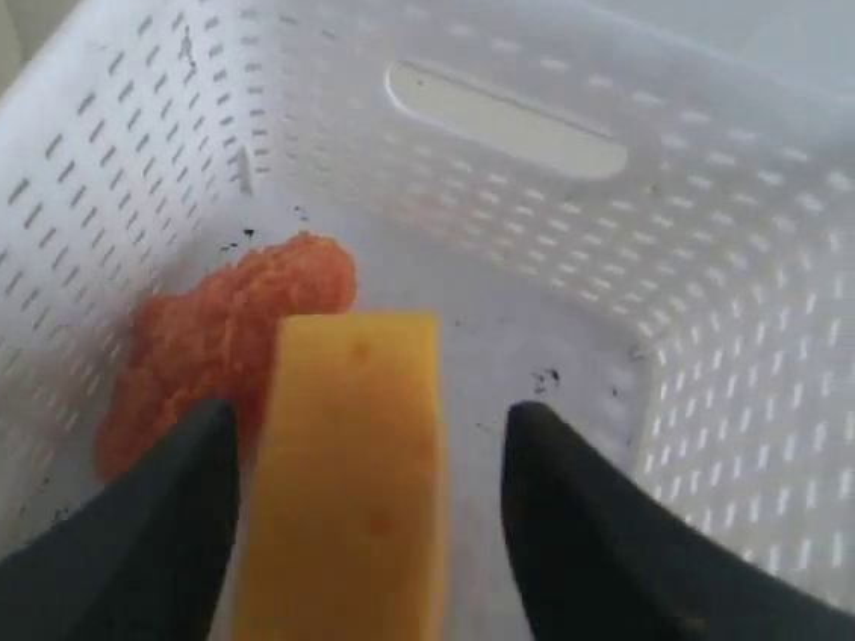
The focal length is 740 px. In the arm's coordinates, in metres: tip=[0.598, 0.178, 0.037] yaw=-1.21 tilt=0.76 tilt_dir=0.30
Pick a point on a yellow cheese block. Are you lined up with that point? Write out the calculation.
Yellow cheese block: at (348, 505)
Where the gripper would land if it went straight down: (377, 457)
Gap right in the picture ≈ -0.004 m
Gap up in the picture ≈ -0.008 m
Picture right, in the arm's axes = (cos(yaw), sin(yaw)) = (cos(-1.21), sin(-1.21)) = (0.353, -0.936)
Picture up, in the arm's axes = (-sin(yaw), cos(yaw)) = (0.936, 0.353)
Move = gap right × picture right + gap up × picture up = -0.004 × (0.353, -0.936) + (-0.008) × (0.936, 0.353) = (-0.009, 0.001) m
Goal = tip + move = (0.598, 0.178) + (-0.009, 0.001) = (0.589, 0.179) m
Distance to move = √((-0.009)² + 0.001²) = 0.009 m
Lined up (within 0.02 m)? 0.009 < 0.02, so yes
